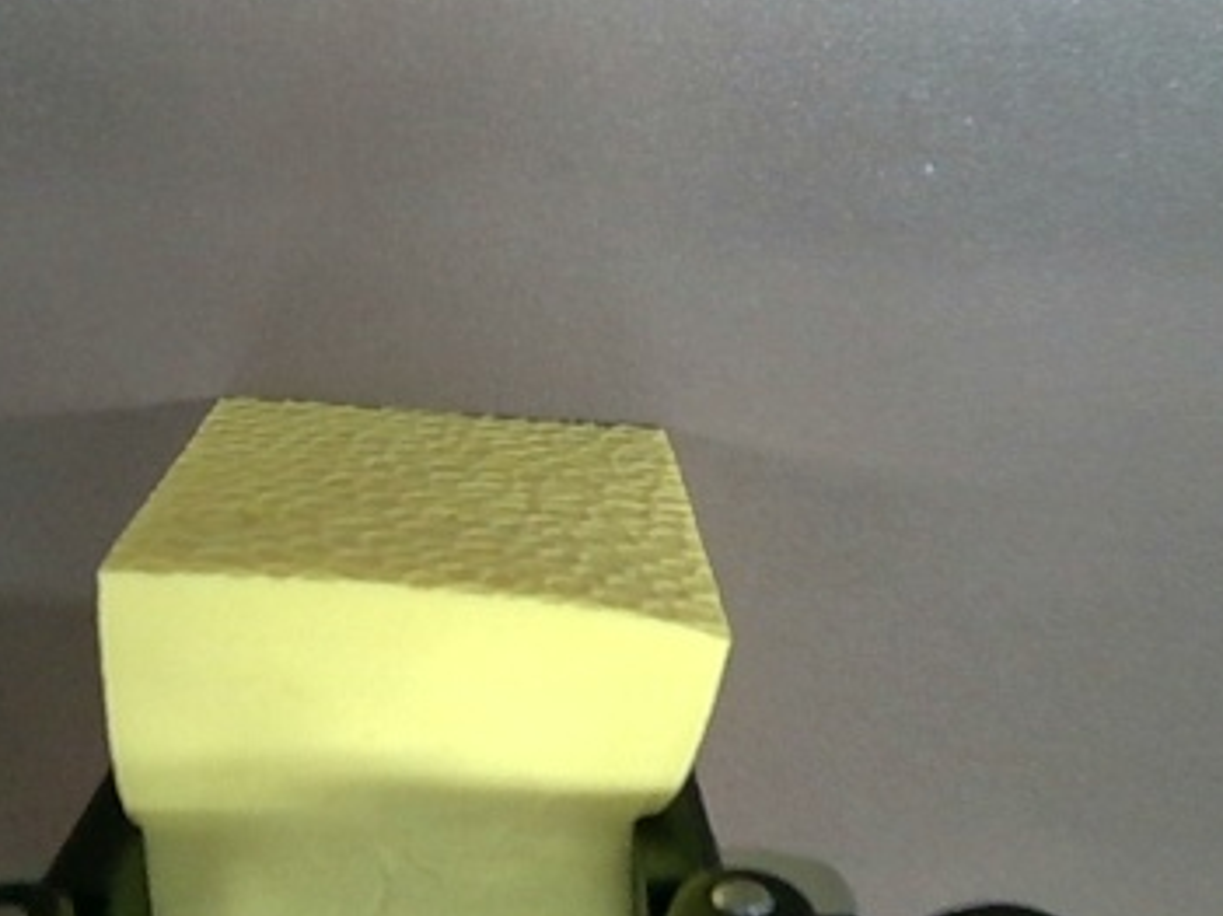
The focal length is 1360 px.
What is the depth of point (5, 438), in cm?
18.1
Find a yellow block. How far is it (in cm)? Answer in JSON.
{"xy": [410, 648], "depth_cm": 12.9}
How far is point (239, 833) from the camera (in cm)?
13.2
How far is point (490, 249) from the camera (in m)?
0.179
